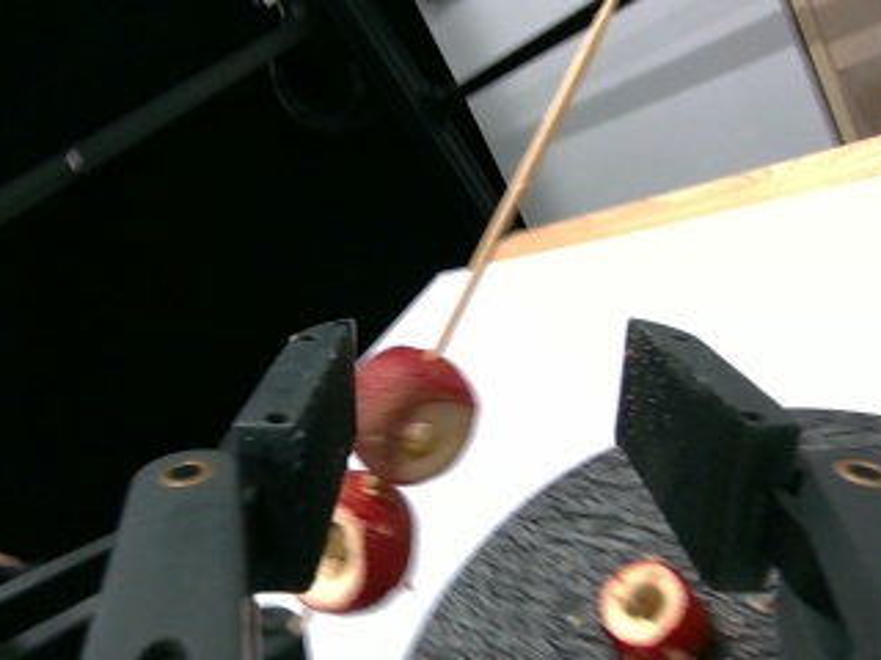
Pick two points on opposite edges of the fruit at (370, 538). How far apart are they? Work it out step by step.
Real span: about 2.8 cm
Edge pixels: (343, 611), (390, 485)
Apparent span = sqrt((390 - 343)^2 + (611 - 485)^2) = 134 px
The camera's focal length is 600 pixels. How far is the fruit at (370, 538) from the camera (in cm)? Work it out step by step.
Depth = focal length * real span / apparent span = 600 * 2.8 / 134 = 12.5 cm
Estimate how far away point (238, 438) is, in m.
0.070
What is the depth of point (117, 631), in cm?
4.7
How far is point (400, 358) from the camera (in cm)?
13.0
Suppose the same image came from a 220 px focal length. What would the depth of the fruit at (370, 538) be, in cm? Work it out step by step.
Depth = focal length * real span / apparent span = 220 * 2.8 / 134 = 4.6 cm
